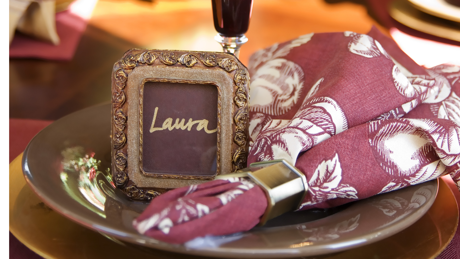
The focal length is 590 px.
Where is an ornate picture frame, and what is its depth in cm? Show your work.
Pixel: (181, 73)
Endpoints: (112, 165), (240, 62)
Span in the image = √((240 - 112)² + (165 - 62)²) = 164 px
True span ≈ 10.5 cm
Distance = focal length · true span / span in the image = 590 · 10.5 / 164 = 37.8 cm
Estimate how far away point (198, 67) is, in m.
0.373
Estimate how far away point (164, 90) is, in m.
0.380
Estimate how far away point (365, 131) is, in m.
0.370
